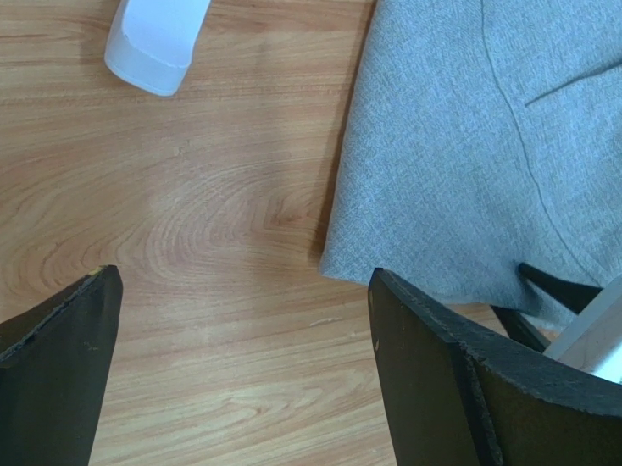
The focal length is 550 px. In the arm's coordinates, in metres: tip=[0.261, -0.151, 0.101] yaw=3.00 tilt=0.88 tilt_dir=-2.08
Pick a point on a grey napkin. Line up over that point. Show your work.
Grey napkin: at (546, 23)
Where the gripper would land: (157, 241)
Gap right in the picture ≈ 0.226 m
Gap up in the picture ≈ 0.118 m
Picture right, in the arm's axes = (cos(yaw), sin(yaw)) = (cos(3.00), sin(3.00)) = (-0.990, 0.141)
Picture up, in the arm's axes = (-sin(yaw), cos(yaw)) = (-0.141, -0.990)
Move = gap right × picture right + gap up × picture up = 0.226 × (-0.990, 0.141) + 0.118 × (-0.141, -0.990) = (-0.240, -0.085) m
New position = tip + move = (0.261, -0.151) + (-0.240, -0.085) = (0.021, -0.236) m
Length of the move = √((-0.240)² + (-0.085)²) = 0.255 m
Lined up already (within 0.02 m)? 0.255 ≥ 0.02, so no
